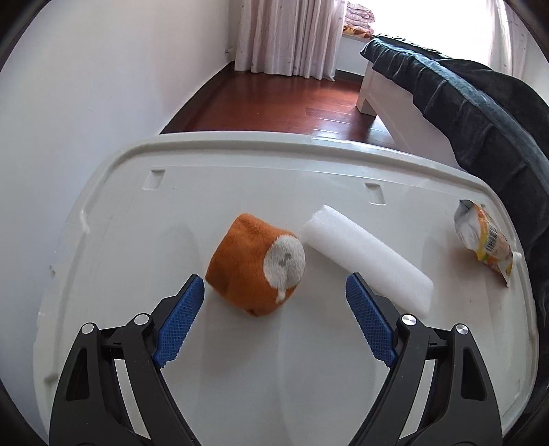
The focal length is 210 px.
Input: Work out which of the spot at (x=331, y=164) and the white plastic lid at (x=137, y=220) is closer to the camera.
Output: The closer one is the white plastic lid at (x=137, y=220).
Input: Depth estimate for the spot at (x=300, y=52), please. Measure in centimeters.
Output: Maybe 120.5 centimeters.
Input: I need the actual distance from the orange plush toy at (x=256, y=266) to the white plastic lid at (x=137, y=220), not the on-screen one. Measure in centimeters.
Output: Looks like 12.7 centimeters.
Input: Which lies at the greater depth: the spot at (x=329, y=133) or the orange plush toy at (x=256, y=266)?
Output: The spot at (x=329, y=133) is farther.
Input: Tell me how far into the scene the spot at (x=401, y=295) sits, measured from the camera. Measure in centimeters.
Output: The camera is 12.5 centimeters from the spot at (x=401, y=295).
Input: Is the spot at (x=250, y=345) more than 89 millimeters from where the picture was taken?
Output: Yep.
